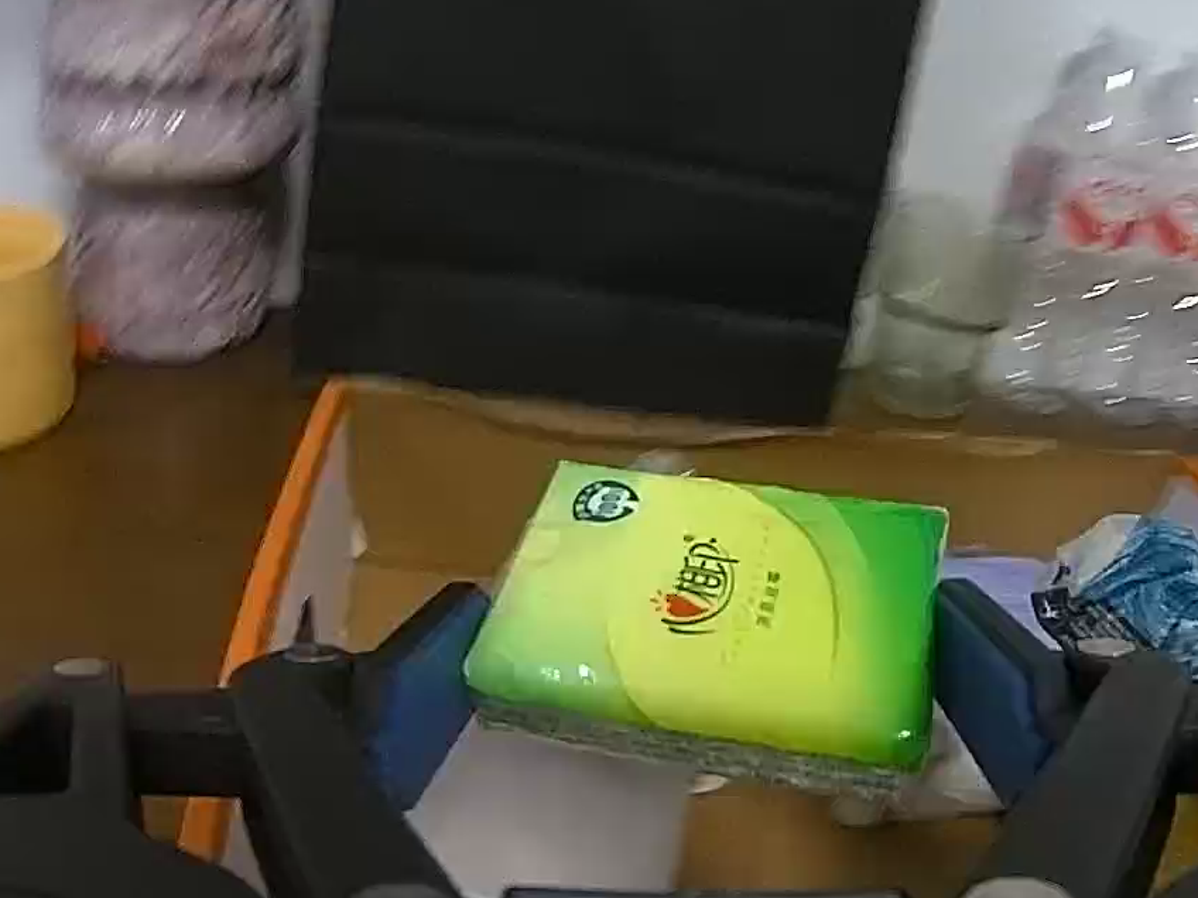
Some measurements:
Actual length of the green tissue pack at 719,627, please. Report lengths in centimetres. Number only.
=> 6.1
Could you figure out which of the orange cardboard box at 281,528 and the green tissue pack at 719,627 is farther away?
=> orange cardboard box
